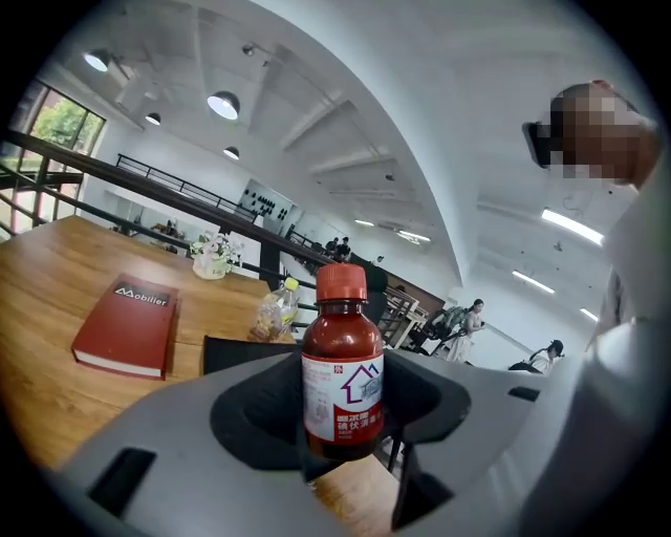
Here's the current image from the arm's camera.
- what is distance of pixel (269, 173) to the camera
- Approximately 5.16 meters.
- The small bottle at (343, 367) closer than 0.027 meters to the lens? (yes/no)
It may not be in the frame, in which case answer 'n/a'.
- no
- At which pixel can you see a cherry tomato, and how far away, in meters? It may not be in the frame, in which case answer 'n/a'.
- n/a
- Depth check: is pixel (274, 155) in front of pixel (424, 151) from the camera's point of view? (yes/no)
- no
